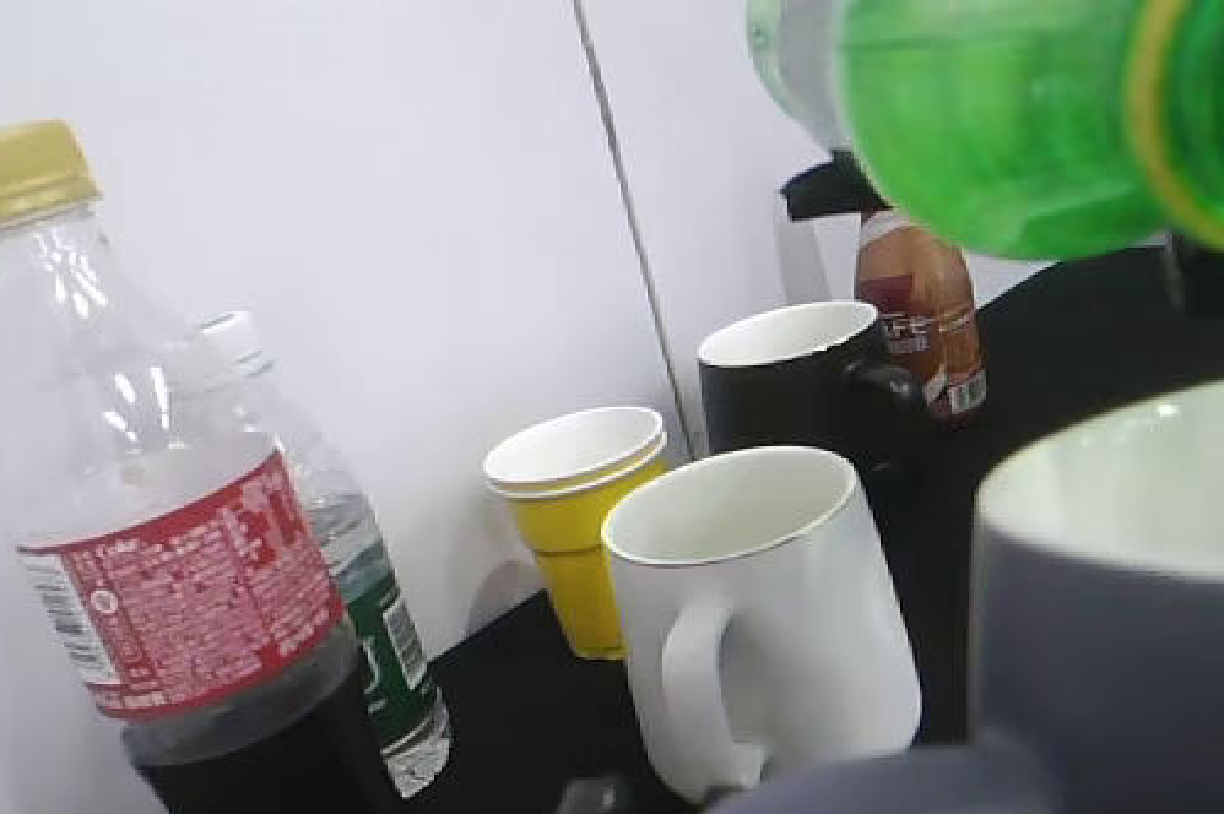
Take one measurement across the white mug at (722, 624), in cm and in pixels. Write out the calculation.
True span ~ 8.2 cm
Edges: (627, 649), (889, 582)
Span in the image = sqrt((889 - 627)**2 + (649 - 582)**2) = 270 px
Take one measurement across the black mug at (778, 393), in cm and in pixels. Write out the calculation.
True span ~ 9.1 cm
Edges: (705, 402), (912, 379)
Span in the image = sqrt((912 - 705)**2 + (402 - 379)**2) = 208 px
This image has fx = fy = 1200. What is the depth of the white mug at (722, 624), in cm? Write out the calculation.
Depth = focal length * true span / span in the image = 1200 * 8.2 / 270 = 36.4 cm
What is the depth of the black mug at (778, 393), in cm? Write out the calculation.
Depth = focal length * true span / span in the image = 1200 * 9.1 / 208 = 52.5 cm
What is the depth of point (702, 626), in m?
0.333
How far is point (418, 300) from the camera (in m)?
0.503
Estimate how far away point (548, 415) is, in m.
0.560
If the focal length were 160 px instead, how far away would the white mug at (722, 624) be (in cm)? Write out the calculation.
Depth = focal length * true span / span in the image = 160 * 8.2 / 270 = 4.9 cm
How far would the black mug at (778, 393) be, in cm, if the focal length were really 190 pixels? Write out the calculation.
Depth = focal length * true span / span in the image = 190 * 9.1 / 208 = 8.3 cm
